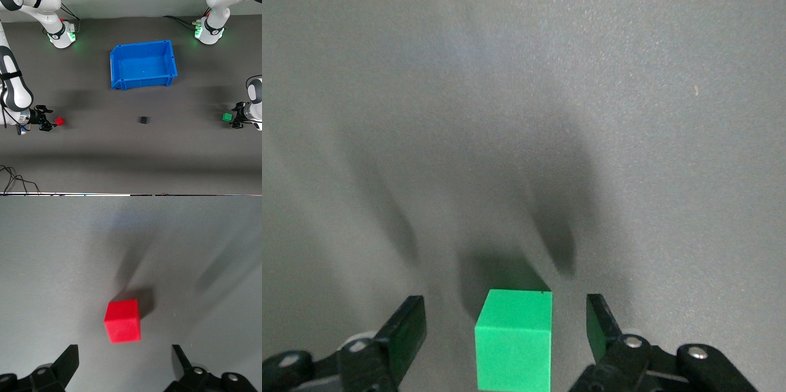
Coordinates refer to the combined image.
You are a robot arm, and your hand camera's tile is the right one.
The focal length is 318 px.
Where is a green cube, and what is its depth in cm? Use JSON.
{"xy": [514, 340], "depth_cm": 14.2}
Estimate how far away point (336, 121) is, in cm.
15.8
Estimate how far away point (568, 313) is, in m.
0.173
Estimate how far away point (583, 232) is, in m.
0.162
